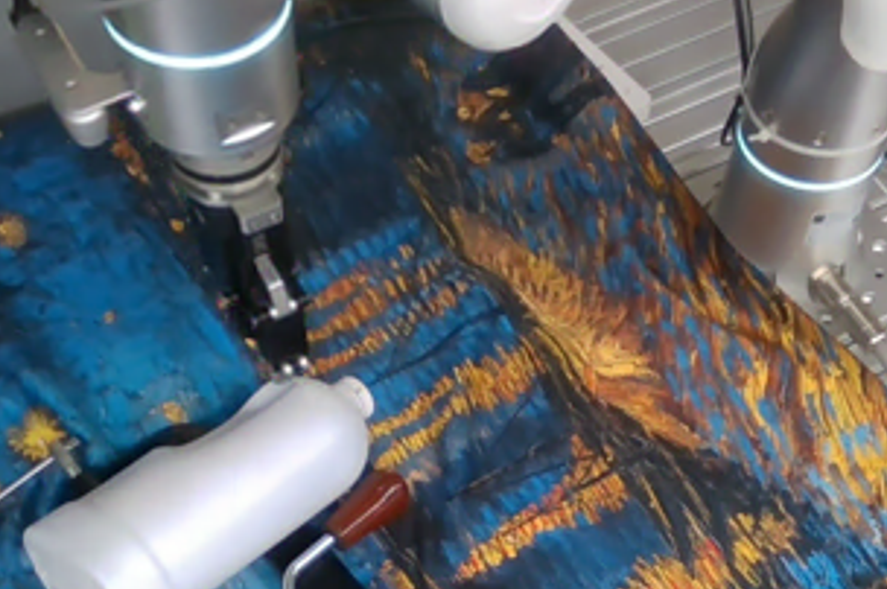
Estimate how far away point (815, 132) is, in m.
1.055
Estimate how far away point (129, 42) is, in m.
0.705
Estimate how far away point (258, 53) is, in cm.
72.2
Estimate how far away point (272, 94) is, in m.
0.752
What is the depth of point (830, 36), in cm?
97.8
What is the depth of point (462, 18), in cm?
66.4
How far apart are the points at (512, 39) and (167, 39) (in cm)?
17.7
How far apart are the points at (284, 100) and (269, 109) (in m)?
0.013
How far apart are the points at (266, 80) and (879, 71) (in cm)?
49.5
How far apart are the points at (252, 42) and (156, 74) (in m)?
0.057
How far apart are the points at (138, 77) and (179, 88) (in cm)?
2.3
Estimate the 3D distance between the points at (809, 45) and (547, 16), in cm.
38.1
